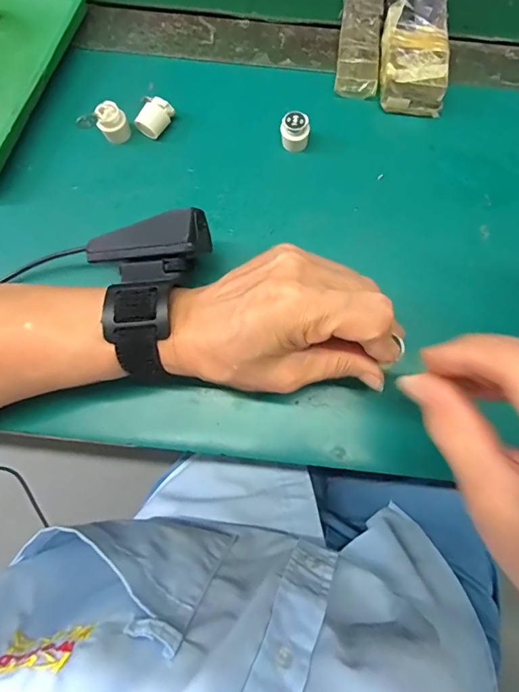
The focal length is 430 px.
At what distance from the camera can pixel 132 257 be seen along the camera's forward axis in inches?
10.08

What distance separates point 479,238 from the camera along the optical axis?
0.299 meters

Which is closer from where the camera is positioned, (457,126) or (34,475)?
(457,126)

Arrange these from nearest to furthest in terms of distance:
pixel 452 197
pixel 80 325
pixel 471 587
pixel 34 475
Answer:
pixel 80 325 < pixel 452 197 < pixel 471 587 < pixel 34 475

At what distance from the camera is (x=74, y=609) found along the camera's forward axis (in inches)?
10.42

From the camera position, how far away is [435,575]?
1.371 ft

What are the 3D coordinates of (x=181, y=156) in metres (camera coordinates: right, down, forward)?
(-0.060, -0.149, 0.322)

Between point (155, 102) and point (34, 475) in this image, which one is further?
point (34, 475)

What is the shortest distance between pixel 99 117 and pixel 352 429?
0.284 m

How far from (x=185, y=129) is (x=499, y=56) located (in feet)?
0.911

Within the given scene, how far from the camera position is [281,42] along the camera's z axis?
334 millimetres

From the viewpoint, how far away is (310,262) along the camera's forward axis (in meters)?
0.216

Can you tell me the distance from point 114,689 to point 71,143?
327 millimetres

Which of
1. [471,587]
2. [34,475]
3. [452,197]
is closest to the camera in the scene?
[452,197]

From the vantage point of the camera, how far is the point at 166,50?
34.1 centimetres

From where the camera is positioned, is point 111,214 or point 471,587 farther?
point 471,587

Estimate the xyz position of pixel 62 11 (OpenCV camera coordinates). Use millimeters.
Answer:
(-159, -271, 322)

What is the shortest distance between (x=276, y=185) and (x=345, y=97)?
0.099 m

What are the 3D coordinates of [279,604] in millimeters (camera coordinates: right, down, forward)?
(13, 139, 272)

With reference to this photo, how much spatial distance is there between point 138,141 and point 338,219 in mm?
169

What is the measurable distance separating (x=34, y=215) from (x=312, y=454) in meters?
0.261

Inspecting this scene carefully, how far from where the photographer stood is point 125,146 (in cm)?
32.6

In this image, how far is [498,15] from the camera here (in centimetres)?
34.2
